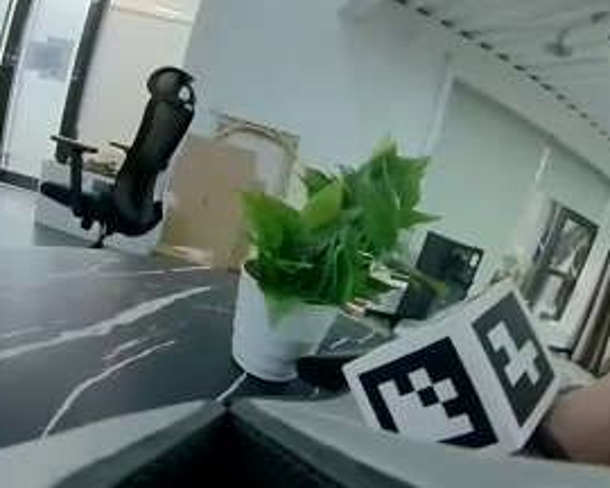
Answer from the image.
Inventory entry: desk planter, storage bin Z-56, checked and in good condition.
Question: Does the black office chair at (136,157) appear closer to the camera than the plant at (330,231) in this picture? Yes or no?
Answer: no

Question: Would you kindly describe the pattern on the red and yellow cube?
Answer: The cube is actually black and white, with blocky square marker patterns on its faces.

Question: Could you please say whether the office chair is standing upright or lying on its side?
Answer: Standing upright

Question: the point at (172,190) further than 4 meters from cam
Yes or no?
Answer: no

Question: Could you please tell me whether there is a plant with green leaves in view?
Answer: Yes, there is.

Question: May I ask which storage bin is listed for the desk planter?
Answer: Bin Z-56

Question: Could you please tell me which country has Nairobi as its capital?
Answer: Kenya

